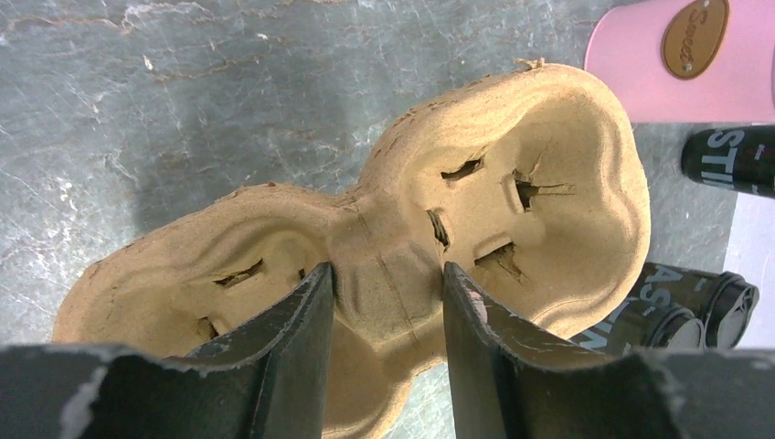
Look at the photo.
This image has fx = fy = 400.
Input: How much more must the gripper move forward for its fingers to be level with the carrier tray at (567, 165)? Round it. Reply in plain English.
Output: Estimated 4 cm.
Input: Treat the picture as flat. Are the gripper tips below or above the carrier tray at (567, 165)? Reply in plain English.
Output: In the picture, the gripper tips are below the carrier tray at (567, 165).
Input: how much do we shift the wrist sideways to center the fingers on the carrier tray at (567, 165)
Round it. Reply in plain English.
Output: Estimate: 7 cm to the right.
